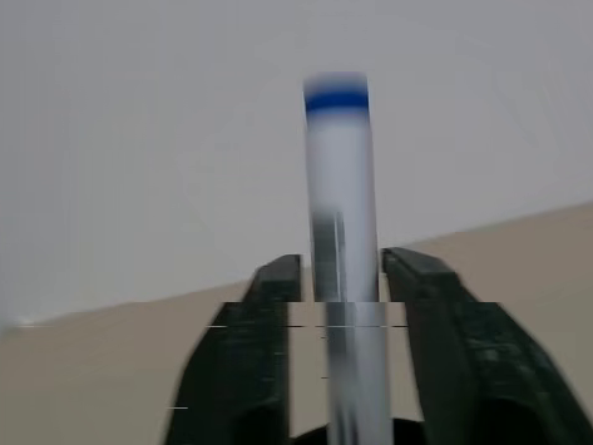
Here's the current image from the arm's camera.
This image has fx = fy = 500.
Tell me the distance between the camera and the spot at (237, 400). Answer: 6.6 cm
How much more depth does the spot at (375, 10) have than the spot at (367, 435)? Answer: 42.4 cm
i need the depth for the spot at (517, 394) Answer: 6.6 cm
